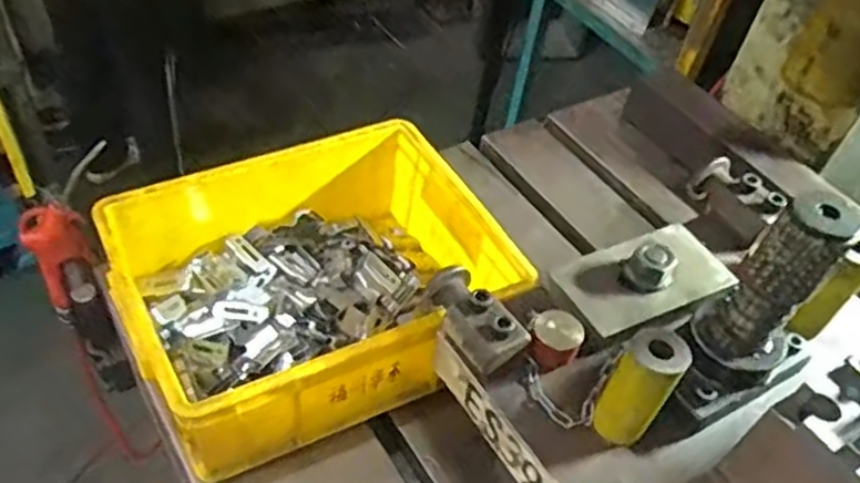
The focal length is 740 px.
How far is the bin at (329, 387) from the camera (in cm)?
70.9
